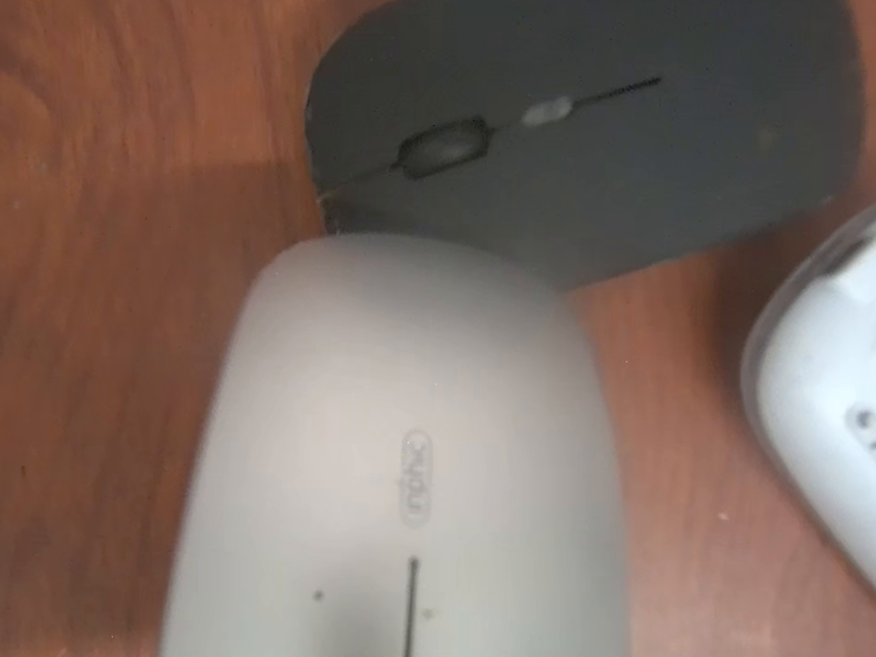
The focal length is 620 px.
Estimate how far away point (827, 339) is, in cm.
11.0
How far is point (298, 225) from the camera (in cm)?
12.9
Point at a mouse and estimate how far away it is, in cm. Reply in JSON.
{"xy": [598, 105], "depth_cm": 10.5}
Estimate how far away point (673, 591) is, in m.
0.138
